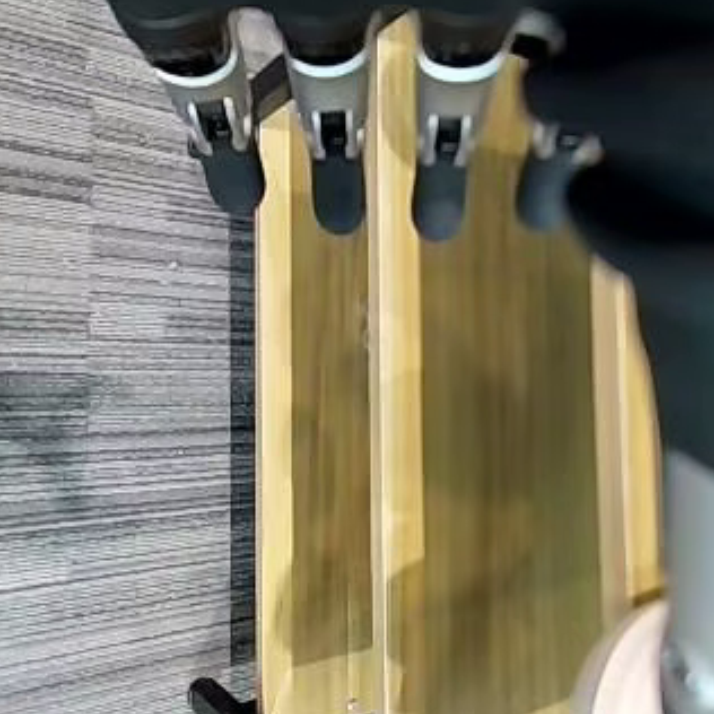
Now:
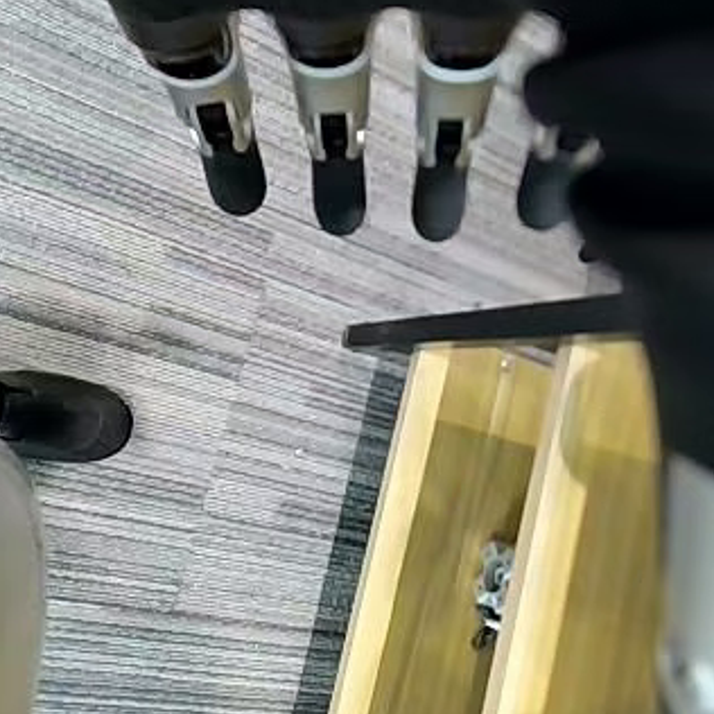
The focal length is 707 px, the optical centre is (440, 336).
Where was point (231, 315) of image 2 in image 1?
[65, 138]
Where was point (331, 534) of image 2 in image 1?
[226, 338]
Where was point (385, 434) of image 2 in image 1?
[256, 242]
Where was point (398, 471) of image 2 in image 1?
[271, 250]
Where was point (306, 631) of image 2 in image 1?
[225, 430]
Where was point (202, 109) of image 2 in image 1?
on the gripper
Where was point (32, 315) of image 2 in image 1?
out of view
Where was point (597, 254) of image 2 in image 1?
on the gripper
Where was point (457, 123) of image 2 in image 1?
on the gripper
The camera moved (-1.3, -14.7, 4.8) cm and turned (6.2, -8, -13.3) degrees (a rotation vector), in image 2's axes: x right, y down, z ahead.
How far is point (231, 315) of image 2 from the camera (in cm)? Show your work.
Same point in image 1: (65, 138)
Lens distortion: small
With the camera's turn undone = (65, 138) rotated by (-6.2, 8, 13.3) degrees = (233, 164)
Disparity in y = 164 - 315 = -151 px
Pixels from centre = 164 - 336 = -172 px
Depth = (focal length * move down - pixels from centre * move ahead) / disparity = (707 * (-14.7) - (-172) * 4.8) / (-151) = (-10392.9 - (-825.6)) / (-151) = -9567.3 / (-151) = 63.4 cm
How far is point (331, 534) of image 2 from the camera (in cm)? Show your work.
Same point in image 1: (226, 338)
Lens distortion: small
With the camera's turn undone = (226, 338) rotated by (-6.2, 8, 13.3) degrees = (325, 376)
Disparity in y = 376 - 534 = -158 px
Pixels from centre = 376 - 336 = 40 px
Depth = (focal length * move down - pixels from centre * move ahead) / disparity = (707 * (-14.7) - 40 * 4.8) / (-158) = (-10392.9 - 192) / (-158) = -10584.9 / (-158) = 67.0 cm
